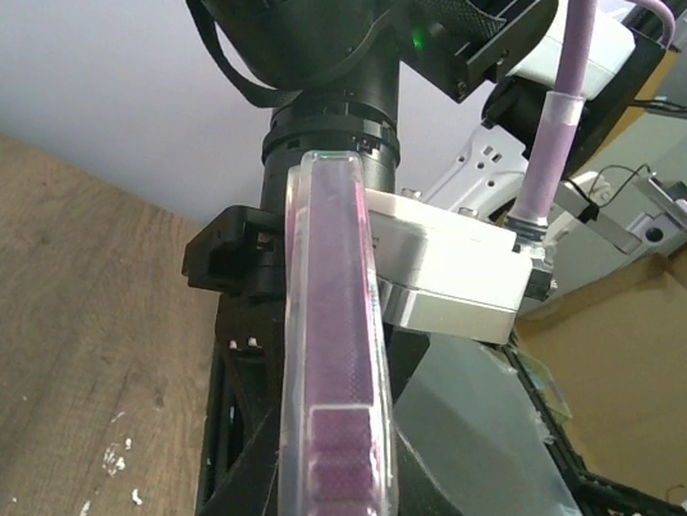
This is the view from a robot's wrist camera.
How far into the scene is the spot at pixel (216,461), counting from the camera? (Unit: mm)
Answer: 425
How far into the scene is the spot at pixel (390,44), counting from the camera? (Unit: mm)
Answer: 226
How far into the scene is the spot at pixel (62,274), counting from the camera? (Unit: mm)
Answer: 478
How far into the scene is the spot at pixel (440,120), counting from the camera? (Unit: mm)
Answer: 724
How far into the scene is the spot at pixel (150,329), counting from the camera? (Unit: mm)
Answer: 492
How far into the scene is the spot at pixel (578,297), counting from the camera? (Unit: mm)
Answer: 3541
